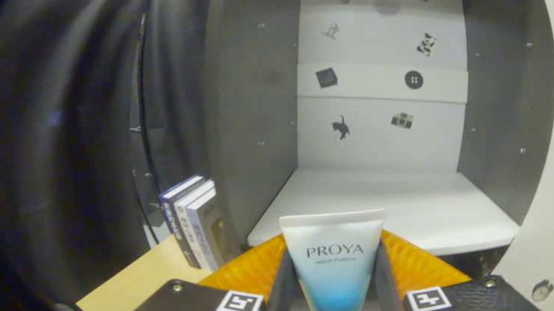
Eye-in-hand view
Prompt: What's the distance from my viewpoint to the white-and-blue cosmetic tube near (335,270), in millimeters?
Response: That's 113 mm.

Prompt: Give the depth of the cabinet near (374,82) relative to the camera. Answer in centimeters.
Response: I'd say 42.7 cm.

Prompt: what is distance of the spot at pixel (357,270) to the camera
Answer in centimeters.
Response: Looks like 11.3 cm.

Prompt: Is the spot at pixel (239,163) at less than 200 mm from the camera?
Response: no

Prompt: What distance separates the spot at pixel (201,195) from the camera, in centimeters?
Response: Depth: 54.0 cm.

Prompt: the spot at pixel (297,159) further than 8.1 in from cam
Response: yes

